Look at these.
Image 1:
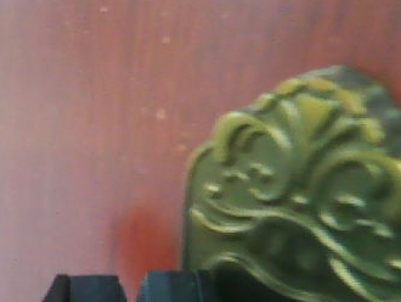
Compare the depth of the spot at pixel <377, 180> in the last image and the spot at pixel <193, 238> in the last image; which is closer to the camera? It looks like the spot at pixel <377, 180> in the last image is nearer.
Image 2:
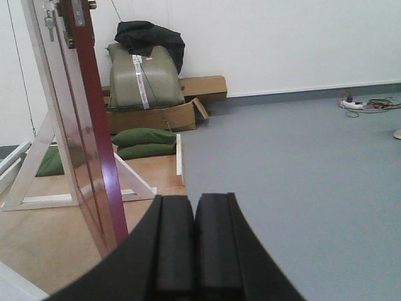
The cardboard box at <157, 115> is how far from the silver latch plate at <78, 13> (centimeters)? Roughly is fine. About 193 centimetres, straight-line.
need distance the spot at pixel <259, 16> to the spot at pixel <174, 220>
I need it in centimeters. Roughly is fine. Around 312 centimetres, point to point.
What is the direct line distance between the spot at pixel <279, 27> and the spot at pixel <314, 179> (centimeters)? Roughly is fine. Roughly 172 centimetres in a straight line.
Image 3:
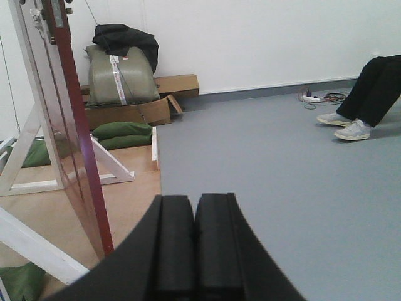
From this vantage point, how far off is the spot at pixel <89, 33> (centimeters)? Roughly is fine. Somewhere near 309 centimetres.
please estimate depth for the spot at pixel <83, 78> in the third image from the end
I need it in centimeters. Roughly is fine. Estimated at 16 centimetres.
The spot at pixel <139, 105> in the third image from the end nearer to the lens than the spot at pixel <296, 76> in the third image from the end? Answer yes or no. no
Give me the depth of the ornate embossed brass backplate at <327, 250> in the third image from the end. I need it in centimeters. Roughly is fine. 11 centimetres from the camera.
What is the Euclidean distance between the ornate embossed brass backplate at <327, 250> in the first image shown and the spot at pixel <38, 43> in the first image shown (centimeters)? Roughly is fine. I'd say 10 centimetres.
